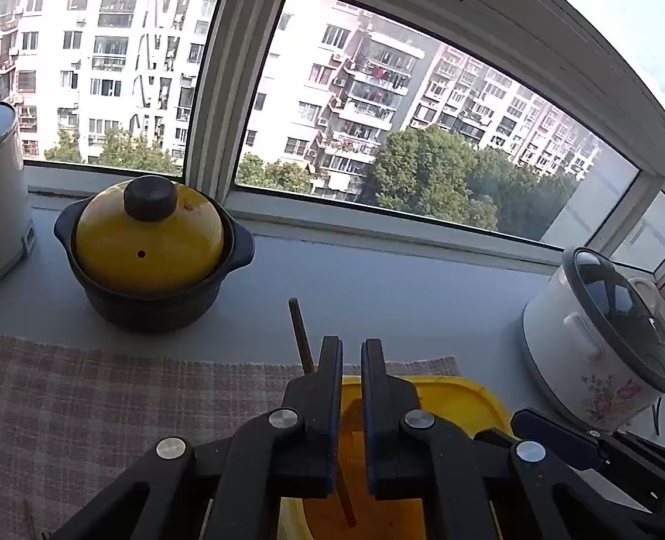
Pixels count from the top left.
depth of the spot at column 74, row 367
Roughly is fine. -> 25 cm.
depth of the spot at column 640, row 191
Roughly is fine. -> 61 cm.
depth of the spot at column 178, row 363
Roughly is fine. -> 30 cm.
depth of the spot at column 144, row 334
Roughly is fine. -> 31 cm.
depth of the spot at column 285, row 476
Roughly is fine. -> 6 cm.
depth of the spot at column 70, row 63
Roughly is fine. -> 30 cm.
